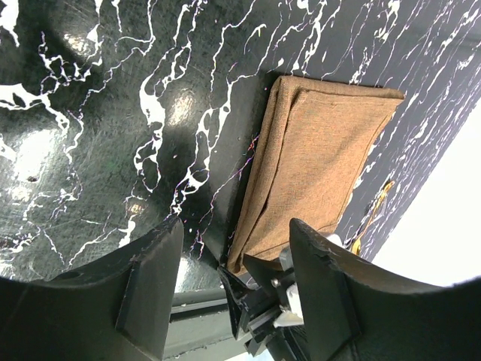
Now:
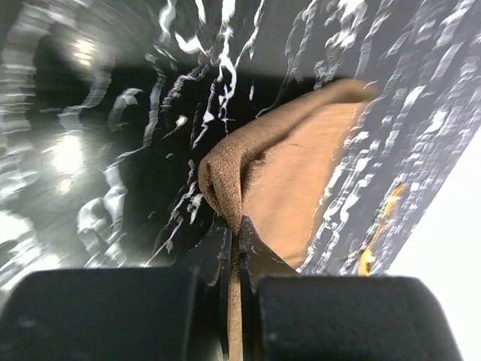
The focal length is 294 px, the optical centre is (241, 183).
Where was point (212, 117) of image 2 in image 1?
[296, 66]
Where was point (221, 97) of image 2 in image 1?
[306, 51]
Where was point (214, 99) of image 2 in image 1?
[302, 51]
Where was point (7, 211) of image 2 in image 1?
[153, 96]
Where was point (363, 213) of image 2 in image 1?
[363, 200]
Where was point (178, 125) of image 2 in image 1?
[276, 64]
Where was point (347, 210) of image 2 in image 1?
[353, 191]
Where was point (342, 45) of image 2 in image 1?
[383, 38]
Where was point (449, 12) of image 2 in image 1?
[447, 37]
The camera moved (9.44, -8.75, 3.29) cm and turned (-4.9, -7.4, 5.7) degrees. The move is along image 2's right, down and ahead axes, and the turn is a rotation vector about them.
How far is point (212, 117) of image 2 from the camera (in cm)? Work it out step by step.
In image 1: (296, 66)
Lens distortion: small
Corrected for the turn = (296, 66) rotated by (4.9, 7.4, -5.7) degrees = (325, 24)
Disparity in x = 325 - 212 = 113 px
Pixels from centre = 325 - 241 = 84 px
Depth = (focal length * move right - pixels from centre * move ahead) / disparity = (294 * 9.44 - 84 * 3.29) / 113 = (2775.36 - 276.36) / 113 = 2499 / 113 = 22.1 cm
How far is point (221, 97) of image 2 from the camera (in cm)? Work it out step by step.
In image 1: (306, 51)
Lens distortion: small
Corrected for the turn = (306, 51) rotated by (4.9, 7.4, -5.7) degrees = (335, 6)
Disparity in x = 335 - 221 = 114 px
Pixels from centre = 335 - 241 = 94 px
Depth = (focal length * move right - pixels from centre * move ahead) / disparity = (294 * 9.44 - 94 * 3.29) / 114 = (2775.36 - 309.26) / 114 = 2466.1 / 114 = 21.6 cm
